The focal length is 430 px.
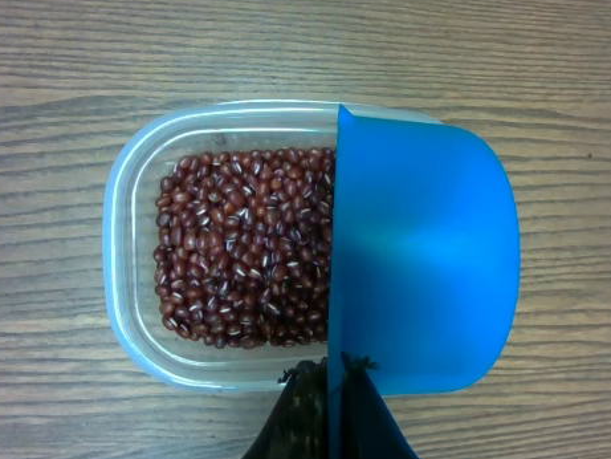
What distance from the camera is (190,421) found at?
0.798 feet

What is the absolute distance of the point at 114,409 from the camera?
0.787 ft

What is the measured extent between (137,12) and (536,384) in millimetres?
325

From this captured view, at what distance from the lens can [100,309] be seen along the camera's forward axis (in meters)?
0.240

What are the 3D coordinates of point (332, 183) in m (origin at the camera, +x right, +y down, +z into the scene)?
(0.013, -0.021, 0.200)

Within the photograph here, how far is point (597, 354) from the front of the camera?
10.50 inches

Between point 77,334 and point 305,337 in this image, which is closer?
point 305,337

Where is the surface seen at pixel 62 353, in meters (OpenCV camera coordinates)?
(-0.128, 0.066, 0.238)

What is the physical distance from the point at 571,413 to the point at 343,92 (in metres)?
0.251

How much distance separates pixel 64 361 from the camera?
23.8cm

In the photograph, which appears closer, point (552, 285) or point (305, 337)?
point (305, 337)

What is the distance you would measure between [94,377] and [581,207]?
30.9 centimetres

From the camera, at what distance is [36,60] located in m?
0.239

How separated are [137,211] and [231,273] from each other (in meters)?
0.047

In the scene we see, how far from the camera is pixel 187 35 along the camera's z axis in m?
0.246

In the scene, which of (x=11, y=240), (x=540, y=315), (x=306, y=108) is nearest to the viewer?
(x=306, y=108)

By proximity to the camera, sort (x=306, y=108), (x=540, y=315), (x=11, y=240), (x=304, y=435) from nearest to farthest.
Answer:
(x=304, y=435), (x=306, y=108), (x=11, y=240), (x=540, y=315)

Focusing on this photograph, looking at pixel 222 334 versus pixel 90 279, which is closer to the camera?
pixel 222 334

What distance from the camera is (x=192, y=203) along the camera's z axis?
200mm

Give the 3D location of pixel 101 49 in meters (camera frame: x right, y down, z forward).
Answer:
(-0.110, -0.098, 0.241)

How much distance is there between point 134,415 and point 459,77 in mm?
272

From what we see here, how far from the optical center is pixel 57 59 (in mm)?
239

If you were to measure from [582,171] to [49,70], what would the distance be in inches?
12.72
